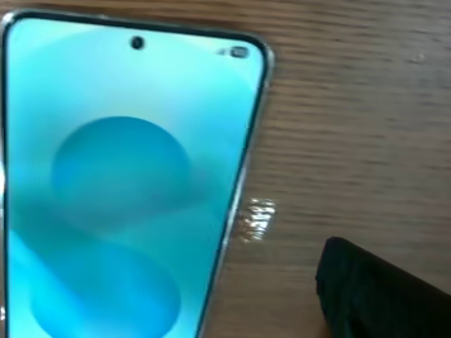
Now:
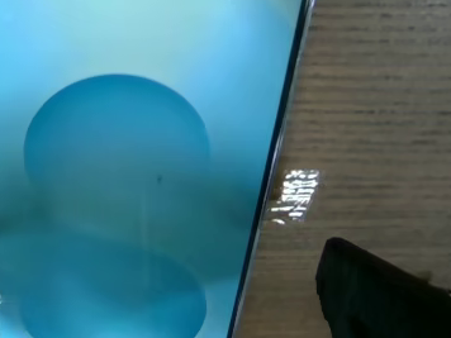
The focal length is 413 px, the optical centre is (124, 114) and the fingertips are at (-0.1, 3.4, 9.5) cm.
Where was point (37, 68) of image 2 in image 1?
[69, 108]
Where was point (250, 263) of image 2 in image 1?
[217, 269]
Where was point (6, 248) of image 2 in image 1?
[28, 245]
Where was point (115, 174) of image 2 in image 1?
[118, 190]
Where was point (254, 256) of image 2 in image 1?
[221, 264]
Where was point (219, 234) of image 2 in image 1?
[193, 243]
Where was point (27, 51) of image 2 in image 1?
[63, 96]
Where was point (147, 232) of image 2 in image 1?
[138, 237]
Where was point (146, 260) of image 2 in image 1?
[135, 260]
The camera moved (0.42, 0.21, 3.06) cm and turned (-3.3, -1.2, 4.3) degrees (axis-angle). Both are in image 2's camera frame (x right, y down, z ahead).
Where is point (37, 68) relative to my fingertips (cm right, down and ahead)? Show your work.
Same point in image 1: (69, 108)
Lens distortion: small
With the camera's turn undone = (69, 108) rotated by (3.3, 1.2, -4.3) degrees = (76, 88)
Disparity in x = 76 − 37 = 39 px
Pixels from centre = 76 − 124 = -48 px
Depth = (focal length × move right − pixels from centre × move ahead) / disparity = (413 × 0.42 − (-48) × 3.06) / 39 = (173.46 − (-146.88)) / 39 = 320.34 / 39 = 8.2 cm
Right of the camera = (x − centre x) × depth / focal length = (37 − 124) × 8.2 / 413 = -1.7 cm
Down from the camera = (y − centre y) × depth / focal length = (68 − 114) × 8.2 / 413 = -0.9 cm
Offset = (right, down, depth) − fingertips = (-1.7, -0.9, 8.2) − (-0.1, 3.4, 9.5) = (-1.6, -4.3, -1.3) cm
Would closing now pinch that exact spot? no
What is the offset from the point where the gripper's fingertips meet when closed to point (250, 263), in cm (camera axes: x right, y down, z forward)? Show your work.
Same point in image 1: (217, 269)
Lens distortion: small
With the camera's turn undone = (217, 269) rotated by (3.3, 1.2, -4.3) degrees = (235, 236)
Disparity in y = 236 − 263 = -27 px
Pixels from centre = 236 − 114 = 122 px
Depth = (focal length × move down − pixels from centre × move ahead) / disparity = (413 × 0.21 − 122 × 3.06) / (-27) = (86.73 − 373.32) / (-27) = -286.59 / (-27) = 10.6 cm
Right of the camera = (x − centre x) × depth / focal length = (250 − 124) × 10.6 / 413 = 3.2 cm
Down from the camera = (y − centre y) × depth / focal length = (263 − 114) × 10.6 / 413 = 3.8 cm
Offset = (right, down, depth) − fingertips = (3.2, 3.8, 10.6) − (-0.1, 3.4, 9.5) = (3.3, 0.4, 1.1) cm
Would closing now pinch that exact spot? maybe
